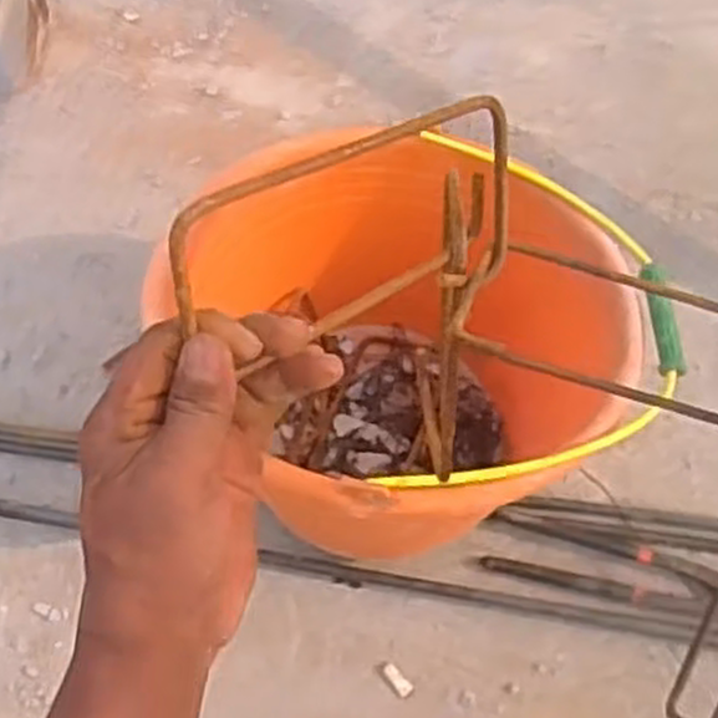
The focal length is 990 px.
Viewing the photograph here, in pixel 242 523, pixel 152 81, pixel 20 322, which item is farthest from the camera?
pixel 152 81

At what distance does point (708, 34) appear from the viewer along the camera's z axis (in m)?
0.998

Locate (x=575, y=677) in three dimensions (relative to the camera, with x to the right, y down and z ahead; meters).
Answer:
(0.165, 0.242, 0.775)

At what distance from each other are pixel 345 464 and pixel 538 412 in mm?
166

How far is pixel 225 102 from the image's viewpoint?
0.991 m

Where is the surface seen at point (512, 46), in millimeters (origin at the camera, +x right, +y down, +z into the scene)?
(159, -324, 1006)

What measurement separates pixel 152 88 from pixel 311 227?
350 millimetres

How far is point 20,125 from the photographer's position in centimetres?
97.2

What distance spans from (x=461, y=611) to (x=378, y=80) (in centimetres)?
53.9

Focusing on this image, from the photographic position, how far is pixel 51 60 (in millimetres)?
997

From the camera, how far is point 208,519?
0.346 metres

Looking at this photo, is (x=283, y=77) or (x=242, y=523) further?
(x=283, y=77)

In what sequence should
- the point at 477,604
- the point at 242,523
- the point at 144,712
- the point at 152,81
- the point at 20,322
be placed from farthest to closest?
1. the point at 152,81
2. the point at 20,322
3. the point at 477,604
4. the point at 242,523
5. the point at 144,712

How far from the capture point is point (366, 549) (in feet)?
2.565

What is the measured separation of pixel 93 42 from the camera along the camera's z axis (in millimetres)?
1006

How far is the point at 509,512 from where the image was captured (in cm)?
81.0

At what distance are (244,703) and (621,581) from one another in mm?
305

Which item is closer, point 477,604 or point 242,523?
point 242,523

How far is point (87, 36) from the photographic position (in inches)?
39.74

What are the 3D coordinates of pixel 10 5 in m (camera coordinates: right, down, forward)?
(-0.330, -0.335, 0.910)

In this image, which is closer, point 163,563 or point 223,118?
point 163,563

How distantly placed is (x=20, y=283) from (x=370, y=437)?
0.366 meters

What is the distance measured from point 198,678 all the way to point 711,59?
86.6 cm
